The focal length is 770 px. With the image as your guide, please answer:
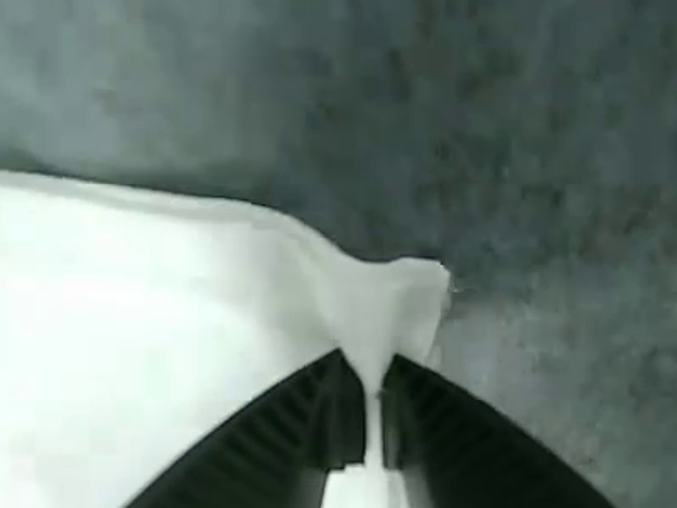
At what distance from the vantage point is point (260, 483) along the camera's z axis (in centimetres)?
10.1

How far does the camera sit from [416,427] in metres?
0.112

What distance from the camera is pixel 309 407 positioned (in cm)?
11.7

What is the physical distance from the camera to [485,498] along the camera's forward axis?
9.5 cm

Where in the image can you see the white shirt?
[127, 321]

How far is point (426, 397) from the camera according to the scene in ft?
0.393

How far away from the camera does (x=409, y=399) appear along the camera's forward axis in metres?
0.120

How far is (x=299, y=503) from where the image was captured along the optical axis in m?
0.101
